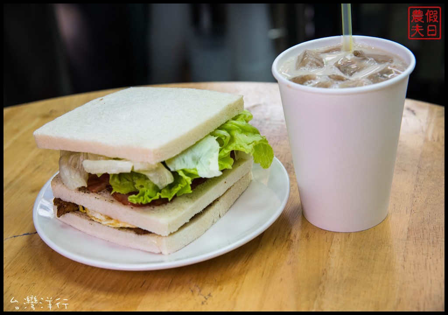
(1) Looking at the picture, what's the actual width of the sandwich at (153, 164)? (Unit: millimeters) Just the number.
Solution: 111
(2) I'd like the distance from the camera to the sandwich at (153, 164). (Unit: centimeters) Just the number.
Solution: 43.7
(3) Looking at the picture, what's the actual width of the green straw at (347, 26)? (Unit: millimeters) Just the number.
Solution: 6
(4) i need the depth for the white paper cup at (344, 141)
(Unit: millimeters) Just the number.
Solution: 419
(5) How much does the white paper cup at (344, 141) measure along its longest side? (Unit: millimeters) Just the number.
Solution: 118
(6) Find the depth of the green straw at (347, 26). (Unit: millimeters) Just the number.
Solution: 442
